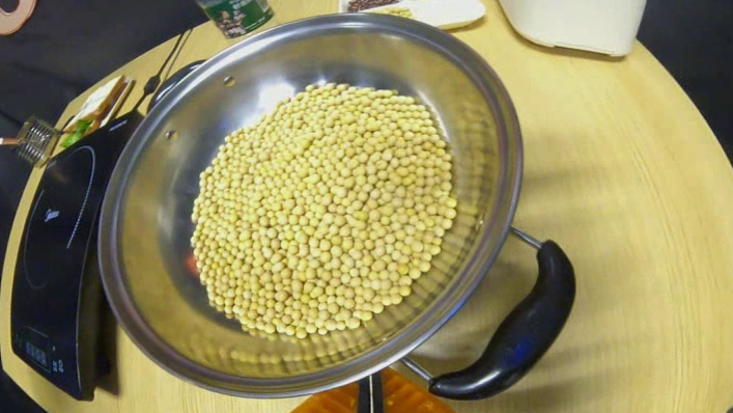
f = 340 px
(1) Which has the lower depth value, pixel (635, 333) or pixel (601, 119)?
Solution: pixel (635, 333)
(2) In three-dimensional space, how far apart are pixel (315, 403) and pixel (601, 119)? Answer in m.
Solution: 0.280
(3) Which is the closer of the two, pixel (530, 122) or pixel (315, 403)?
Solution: pixel (315, 403)
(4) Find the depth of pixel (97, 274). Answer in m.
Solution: 0.220
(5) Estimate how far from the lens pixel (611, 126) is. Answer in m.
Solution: 0.201
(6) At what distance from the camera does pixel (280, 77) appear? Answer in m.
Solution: 0.229
